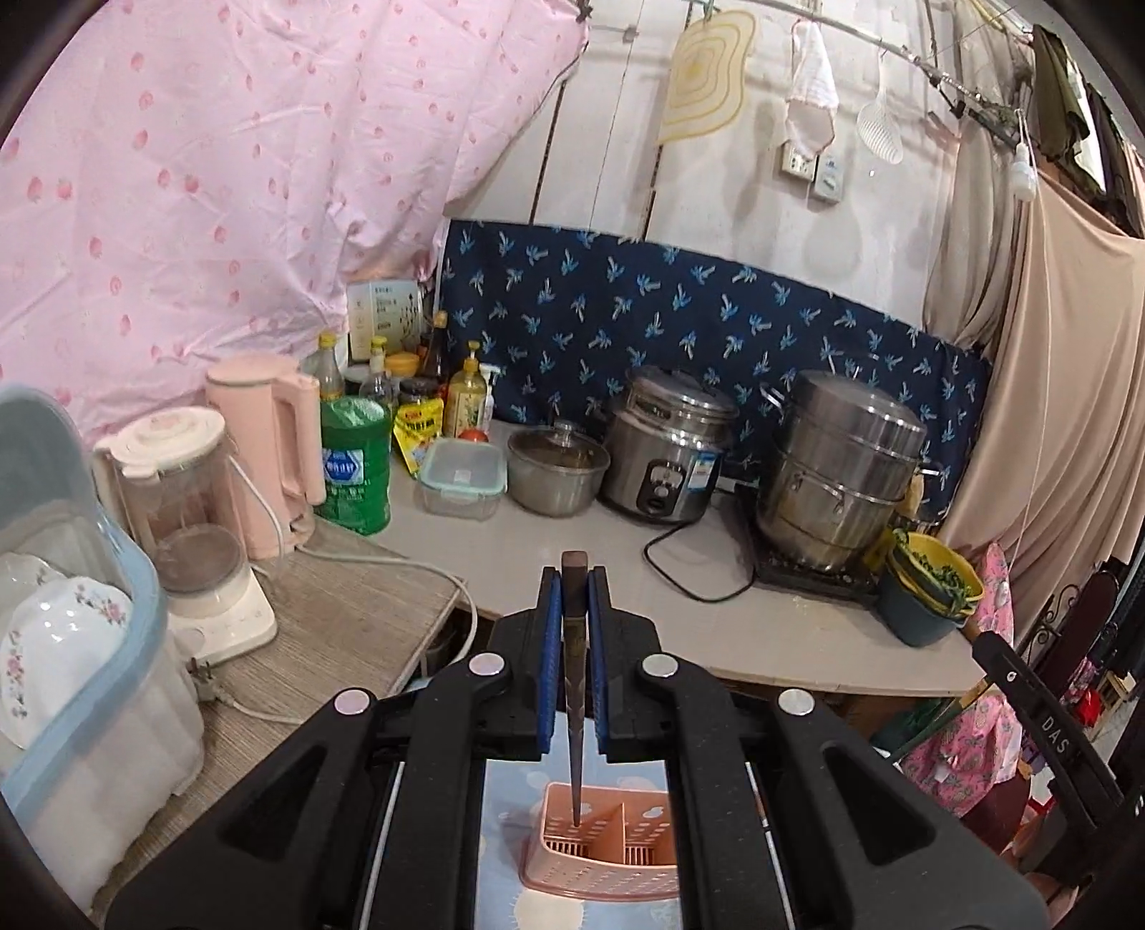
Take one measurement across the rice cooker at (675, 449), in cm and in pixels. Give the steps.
Real size ≈ 22.1 cm
Edges: (610, 423), (719, 467)
Size in pixels = √((719 − 610)² + (467 − 423)²) = 118 px
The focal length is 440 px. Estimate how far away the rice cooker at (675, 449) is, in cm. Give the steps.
Depth = focal length × real size / size in pixels = 440 × 22.1 / 118 = 82.4 cm
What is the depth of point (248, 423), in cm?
39.7
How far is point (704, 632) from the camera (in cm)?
58.4
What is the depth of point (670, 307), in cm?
92.4
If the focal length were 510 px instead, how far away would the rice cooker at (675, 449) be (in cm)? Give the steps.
Depth = focal length × real size / size in pixels = 510 × 22.1 / 118 = 95.5 cm
